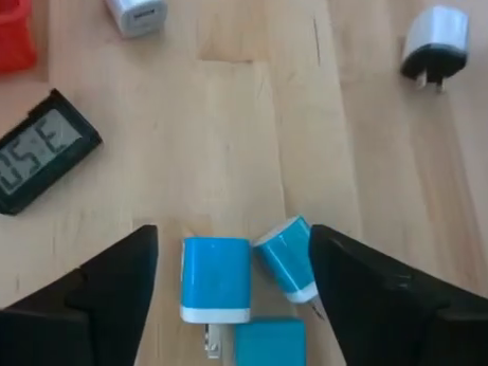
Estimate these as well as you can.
[request] From the camera's viewpoint, on which side of the white plug is the white charger not located: left or right?
[reply] right
[request] If you extend the line from the white charger through the teal chargers beyond the teal chargers, does it keep heading left or right horizontally?
[reply] right
[request] Wedging a spacer between the white plug and the teal chargers, should it be placed just right or left of the white plug in the image?
[reply] left
[request] If y coordinates were measured upward from the bottom edge of the photo, which of the teal chargers or the white charger would have the smaller y?
[reply] the teal chargers
